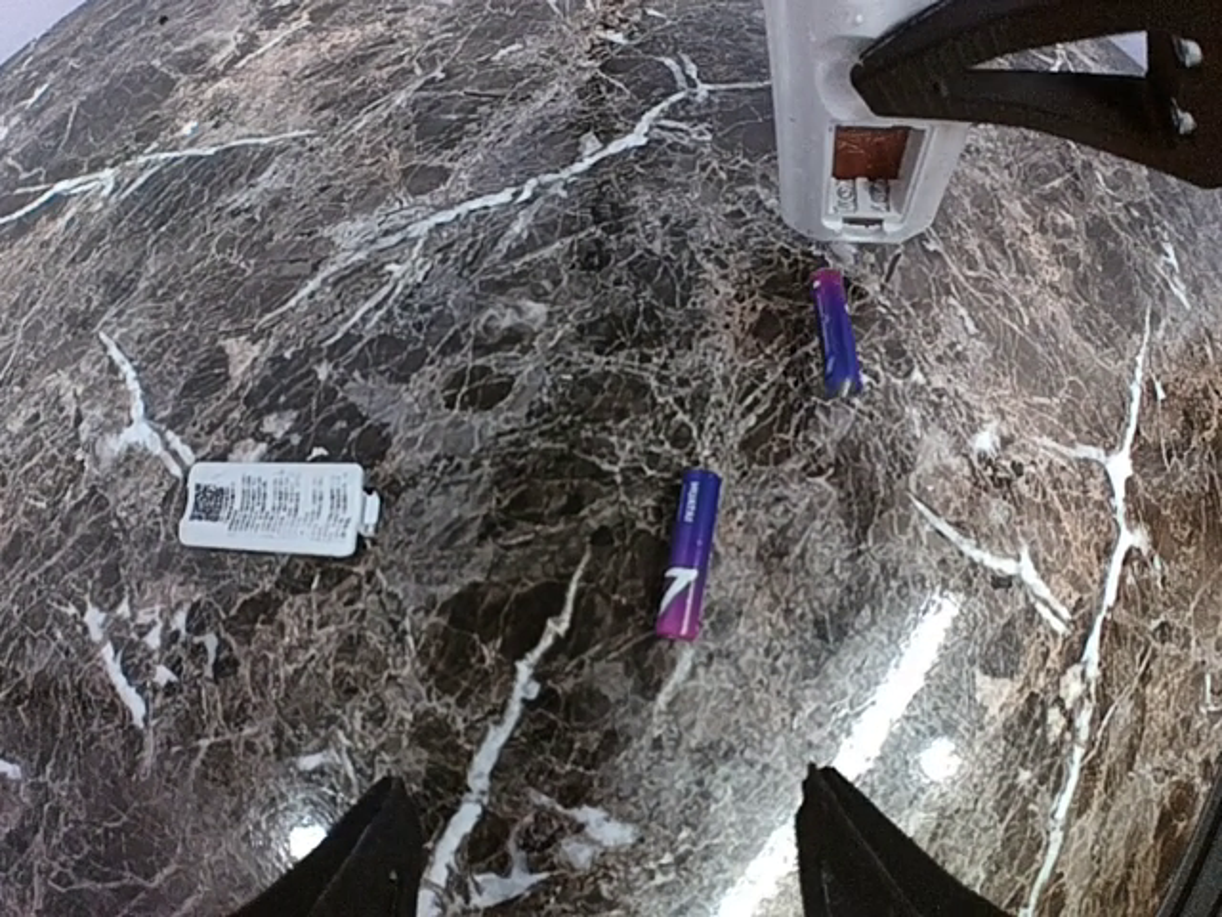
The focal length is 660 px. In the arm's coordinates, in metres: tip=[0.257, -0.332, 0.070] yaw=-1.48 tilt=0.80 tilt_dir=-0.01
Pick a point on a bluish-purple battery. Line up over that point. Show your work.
Bluish-purple battery: pixel (680, 612)
Spot straight below the gripper: (584, 773)
Error right in the picture ≈ 0.022 m
Error up in the picture ≈ 0.038 m
Picture right, in the arm's axes = (cos(yaw), sin(yaw)) = (cos(-1.48), sin(-1.48)) = (0.091, -0.996)
Picture up, in the arm's axes = (-sin(yaw), cos(yaw)) = (0.996, 0.091)
Move = error right · picture right + error up · picture up = 0.022 · (0.091, -0.996) + 0.038 · (0.996, 0.091) = (0.040, -0.018) m
Goal = tip + move = (0.257, -0.332) + (0.040, -0.018) = (0.297, -0.350) m
Distance to move = √(0.040² + (-0.018)²) = 0.044 m
Already lined up (within 0.02 m)? 0.044 ≥ 0.02, so no
